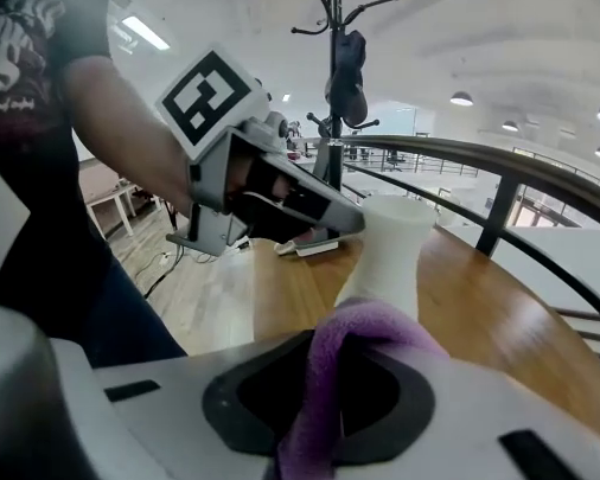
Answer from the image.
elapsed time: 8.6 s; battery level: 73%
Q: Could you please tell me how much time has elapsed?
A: 8.6 s
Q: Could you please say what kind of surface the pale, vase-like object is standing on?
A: A wooden tabletop
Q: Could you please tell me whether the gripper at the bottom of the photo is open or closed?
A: Closed on a purple cloth
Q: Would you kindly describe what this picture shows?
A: A gripper holds a purple cloth against a pale, vase-like object on a wooden table, while a person in a dark shirt holds another device with a black-and-white marker on it.
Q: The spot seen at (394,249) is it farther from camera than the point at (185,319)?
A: No.
